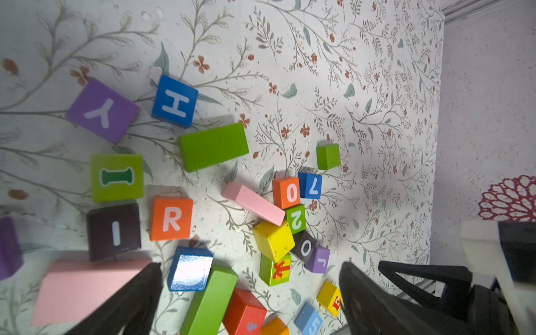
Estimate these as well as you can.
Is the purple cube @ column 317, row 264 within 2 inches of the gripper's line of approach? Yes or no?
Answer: no
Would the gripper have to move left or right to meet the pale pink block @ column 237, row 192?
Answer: left
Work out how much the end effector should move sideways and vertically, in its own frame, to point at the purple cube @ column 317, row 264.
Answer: right: 7.8 centimeters; down: 12.4 centimeters
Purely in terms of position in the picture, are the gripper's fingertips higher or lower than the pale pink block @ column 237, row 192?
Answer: lower
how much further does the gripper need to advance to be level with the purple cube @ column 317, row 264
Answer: 9.7 centimeters
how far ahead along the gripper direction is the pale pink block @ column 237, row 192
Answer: 7.4 centimeters
